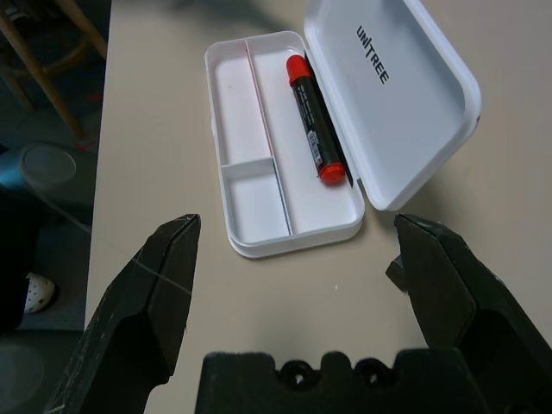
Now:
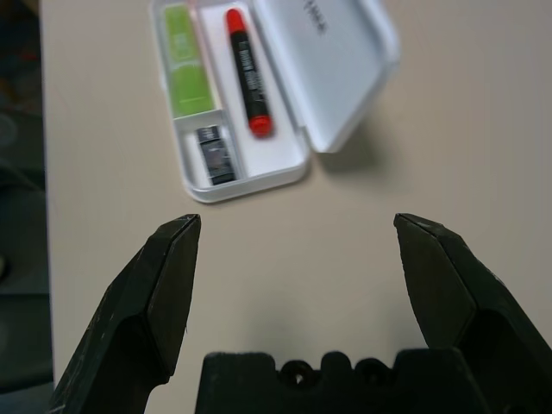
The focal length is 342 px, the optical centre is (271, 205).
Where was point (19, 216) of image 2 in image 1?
[70, 243]
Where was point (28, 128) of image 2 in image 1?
[84, 165]
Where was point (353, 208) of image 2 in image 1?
hidden
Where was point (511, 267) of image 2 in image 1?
out of view
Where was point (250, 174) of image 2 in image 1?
[300, 230]
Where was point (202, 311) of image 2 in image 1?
hidden
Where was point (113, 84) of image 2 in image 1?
[165, 128]
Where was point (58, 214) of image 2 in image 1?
[98, 259]
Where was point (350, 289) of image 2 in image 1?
hidden
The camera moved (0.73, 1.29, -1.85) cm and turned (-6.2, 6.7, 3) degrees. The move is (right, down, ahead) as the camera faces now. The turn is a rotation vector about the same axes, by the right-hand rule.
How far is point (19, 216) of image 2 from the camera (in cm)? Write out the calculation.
Same point in image 1: (70, 243)
Lens distortion: small
Without the rotation = (70, 243) rotated by (6.2, -6.7, -3) degrees = (15, 220)
Parallax in x = 15 - 19 = -4 px, too small to triangulate
Estimated depth ≈ 114.6 cm
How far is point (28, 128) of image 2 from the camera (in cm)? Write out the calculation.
Same point in image 1: (84, 165)
Lens distortion: small
Without the rotation = (84, 165) rotated by (6.2, -6.7, -3) degrees = (21, 134)
Parallax in x = 21 - 28 = -7 px, too small to triangulate
Estimated depth ≈ 43.3 cm
